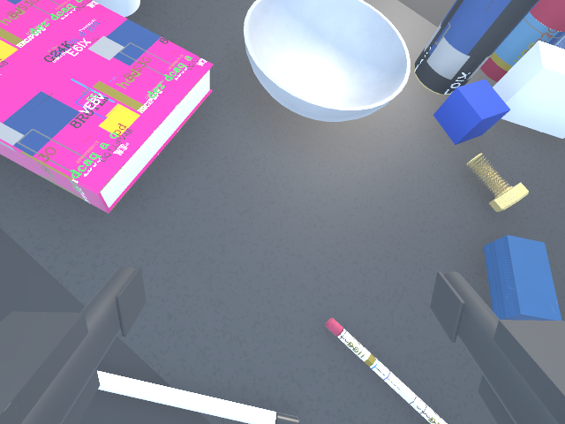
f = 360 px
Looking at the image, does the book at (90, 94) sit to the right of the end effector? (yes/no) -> No
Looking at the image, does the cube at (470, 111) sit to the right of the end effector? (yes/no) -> Yes
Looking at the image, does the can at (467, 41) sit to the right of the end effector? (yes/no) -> Yes
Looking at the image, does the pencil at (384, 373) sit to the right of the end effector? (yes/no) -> Yes
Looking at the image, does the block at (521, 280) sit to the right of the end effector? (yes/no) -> Yes
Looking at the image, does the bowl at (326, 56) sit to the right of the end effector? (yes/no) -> Yes
